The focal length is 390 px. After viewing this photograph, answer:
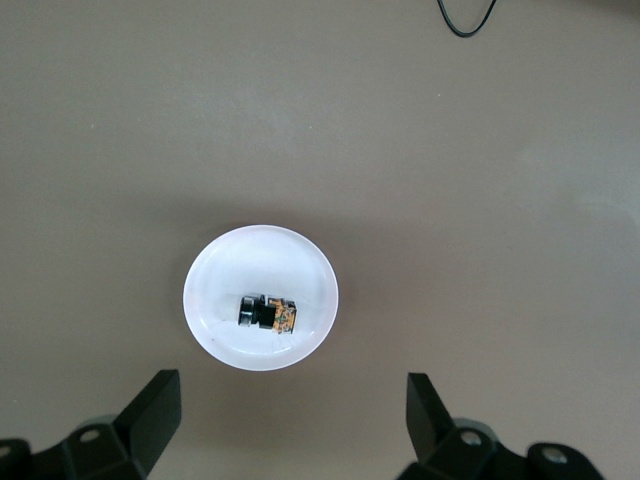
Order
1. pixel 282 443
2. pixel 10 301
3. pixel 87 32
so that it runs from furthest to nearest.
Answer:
pixel 282 443 → pixel 10 301 → pixel 87 32

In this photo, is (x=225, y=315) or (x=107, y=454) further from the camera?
(x=225, y=315)

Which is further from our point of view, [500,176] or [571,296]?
[571,296]

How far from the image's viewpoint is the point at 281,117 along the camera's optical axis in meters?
0.447

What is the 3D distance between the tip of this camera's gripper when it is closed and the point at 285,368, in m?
0.363

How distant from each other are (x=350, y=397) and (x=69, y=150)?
1.507 ft

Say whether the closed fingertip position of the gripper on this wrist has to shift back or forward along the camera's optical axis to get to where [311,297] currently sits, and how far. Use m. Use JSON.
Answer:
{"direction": "forward", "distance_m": 0.325}

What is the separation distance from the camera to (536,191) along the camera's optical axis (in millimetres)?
504

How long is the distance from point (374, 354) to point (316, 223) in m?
0.195

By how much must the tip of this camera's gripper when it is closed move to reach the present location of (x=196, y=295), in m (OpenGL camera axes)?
(-0.141, -0.005, -0.301)

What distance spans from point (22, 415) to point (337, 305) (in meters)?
0.413

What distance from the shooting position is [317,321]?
49.2cm

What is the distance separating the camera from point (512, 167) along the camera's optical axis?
1.619 ft

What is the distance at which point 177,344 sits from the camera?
1.586 feet

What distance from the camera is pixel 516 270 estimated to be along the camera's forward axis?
0.522m

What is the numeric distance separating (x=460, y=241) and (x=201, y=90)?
36.5 centimetres

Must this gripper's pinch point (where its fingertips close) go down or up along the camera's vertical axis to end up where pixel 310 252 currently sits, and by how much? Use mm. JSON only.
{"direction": "up", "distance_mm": 47}

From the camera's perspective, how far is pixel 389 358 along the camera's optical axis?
52.3 cm

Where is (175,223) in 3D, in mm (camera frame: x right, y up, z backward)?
(-173, 21, -455)

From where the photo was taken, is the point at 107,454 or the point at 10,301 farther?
the point at 10,301

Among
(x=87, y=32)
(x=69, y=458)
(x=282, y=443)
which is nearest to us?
(x=69, y=458)

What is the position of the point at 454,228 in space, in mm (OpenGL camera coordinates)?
(170, 17, -499)

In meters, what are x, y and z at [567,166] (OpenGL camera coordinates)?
(0.321, 0.098, -0.502)

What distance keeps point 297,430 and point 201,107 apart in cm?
43.3

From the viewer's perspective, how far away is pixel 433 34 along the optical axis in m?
0.450

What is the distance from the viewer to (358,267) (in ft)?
1.619

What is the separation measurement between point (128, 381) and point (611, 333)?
67.4 cm
